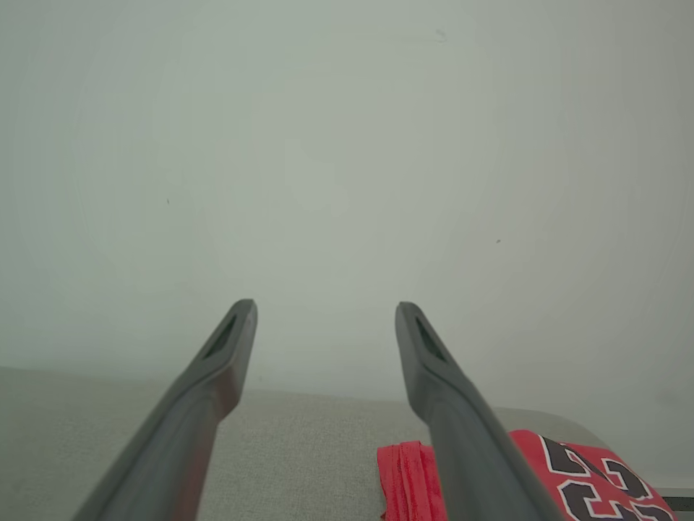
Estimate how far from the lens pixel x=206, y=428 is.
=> About 72 millimetres.
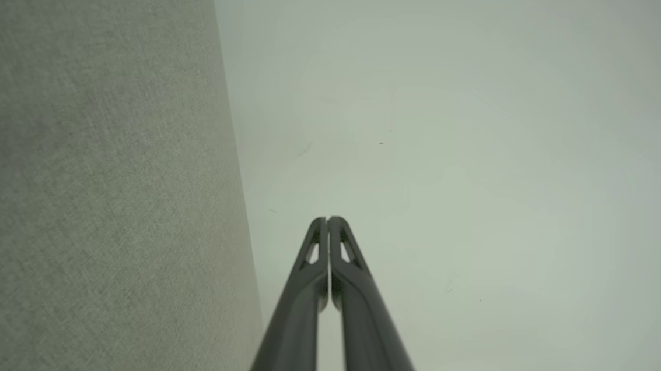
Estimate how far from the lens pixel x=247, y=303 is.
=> About 417 millimetres.
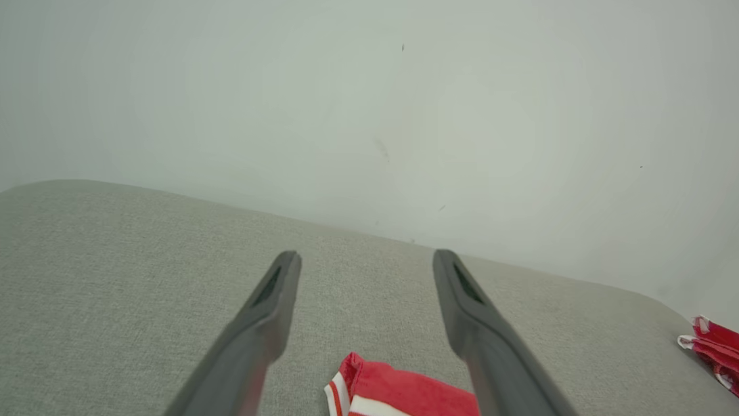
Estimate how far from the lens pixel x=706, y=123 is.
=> About 684 millimetres.
